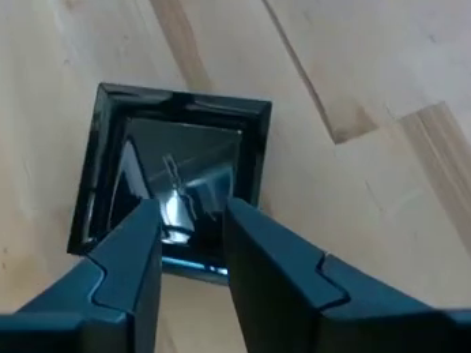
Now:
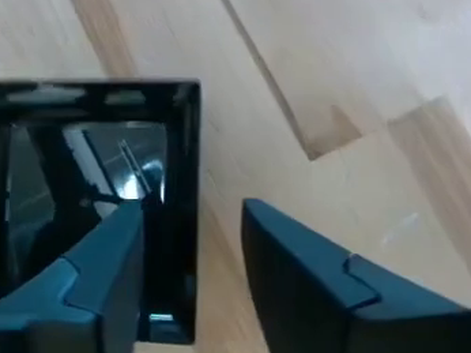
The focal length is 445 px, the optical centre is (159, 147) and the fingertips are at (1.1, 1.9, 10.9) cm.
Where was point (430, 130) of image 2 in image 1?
[432, 127]
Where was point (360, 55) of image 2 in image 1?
[378, 67]
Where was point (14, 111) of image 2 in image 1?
[127, 109]
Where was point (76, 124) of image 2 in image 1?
[174, 124]
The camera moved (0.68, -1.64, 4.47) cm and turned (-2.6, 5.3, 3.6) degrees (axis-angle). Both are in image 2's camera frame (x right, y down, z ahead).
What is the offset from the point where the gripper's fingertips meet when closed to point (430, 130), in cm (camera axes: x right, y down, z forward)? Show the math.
Match in image 1: (432, 127)
Lens distortion: small
Without the rotation = (432, 127) rotated by (2.6, -5.3, -3.6) degrees = (377, 93)
Parallax in x = 377 − 430 = -53 px
Pixels from centre = 377 − 159 = 218 px
Depth = (focal length × move right − pixels from centre × move ahead) / parallax = (445 × 0.68 − 218 × 4.47) / (-53) = (302.6 − 974.46) / (-53) = -671.86 / (-53) = 12.7 cm
Right of the camera = (x − centre x) × depth / focal length = (430 − 159) × 12.7 / 445 = 7.7 cm
Down from the camera = (y − centre y) × depth / focal length = (130 − 147) × 12.7 / 445 = -0.5 cm
Offset = (right, down, depth) − fingertips = (7.7, -0.5, 12.7) − (1.1, 1.9, 10.9) = (6.6, -2.4, 1.8) cm
If I closed now, would that point be between the fingertips? no
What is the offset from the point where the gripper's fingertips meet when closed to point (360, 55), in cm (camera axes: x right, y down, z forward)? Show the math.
Match in image 1: (378, 67)
Lens distortion: small
Without the rotation = (378, 67) rotated by (2.6, -5.3, -3.6) degrees = (325, 38)
Parallax in x = 325 − 360 = -35 px
Pixels from centre = 325 − 159 = 166 px
Depth = (focal length × move right − pixels from centre × move ahead) / parallax = (445 × 0.68 − 166 × 4.47) / (-35) = (302.6 − 742.02) / (-35) = -439.42 / (-35) = 12.6 cm
Right of the camera = (x − centre x) × depth / focal length = (360 − 159) × 12.6 / 445 = 5.7 cm
Down from the camera = (y − centre y) × depth / focal length = (55 − 147) × 12.6 / 445 = -2.6 cm
Offset = (right, down, depth) − fingertips = (5.7, -2.6, 12.6) − (1.1, 1.9, 10.9) = (4.6, -4.5, 1.7) cm
If I closed now, would that point be between the fingertips? no
